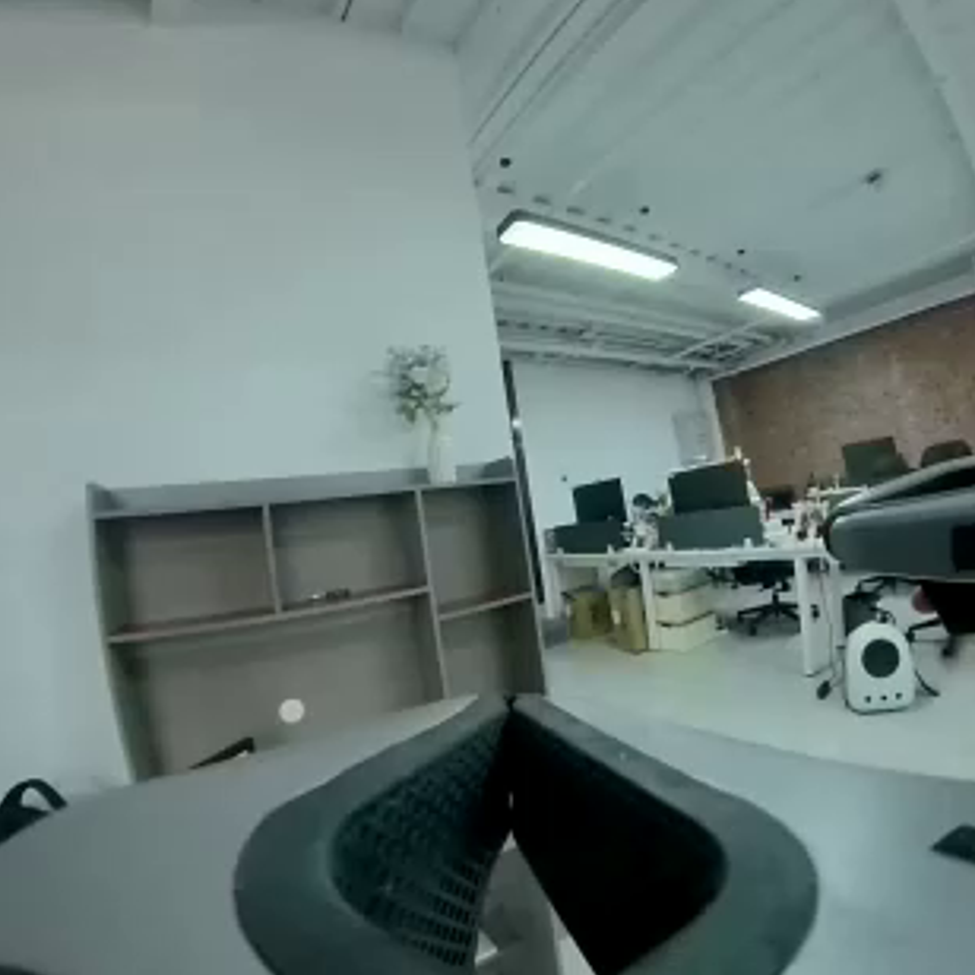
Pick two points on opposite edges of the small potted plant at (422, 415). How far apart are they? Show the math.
Actual size ≈ 33.0 cm
Endpoints: (416, 350), (429, 476)
Size in the image = √((429 − 416)² + (476 − 350)²) = 127 px
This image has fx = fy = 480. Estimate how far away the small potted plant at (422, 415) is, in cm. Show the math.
Depth = focal length × actual size ÷ size in the image = 480 × 33.0 ÷ 127 = 124.7 cm
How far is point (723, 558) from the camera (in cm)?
324.2
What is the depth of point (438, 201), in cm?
151.4
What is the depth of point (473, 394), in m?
1.46
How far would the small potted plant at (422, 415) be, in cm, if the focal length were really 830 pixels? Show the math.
Depth = focal length × actual size ÷ size in the image = 830 × 33.0 ÷ 127 = 215.7 cm
